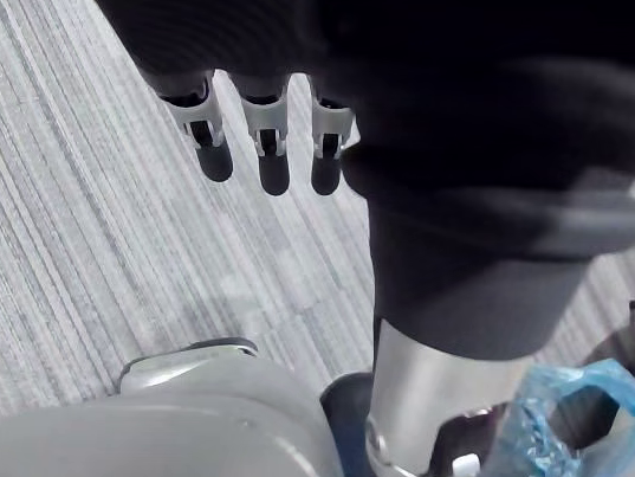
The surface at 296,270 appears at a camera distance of 58.3cm.
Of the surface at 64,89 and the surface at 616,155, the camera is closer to the surface at 616,155.
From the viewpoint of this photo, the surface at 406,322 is 7.1cm away.
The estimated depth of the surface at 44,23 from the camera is 53.8cm.
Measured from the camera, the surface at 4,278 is 46.1cm away.
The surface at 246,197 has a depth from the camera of 58.1cm.
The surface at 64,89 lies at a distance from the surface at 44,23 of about 10.7cm.
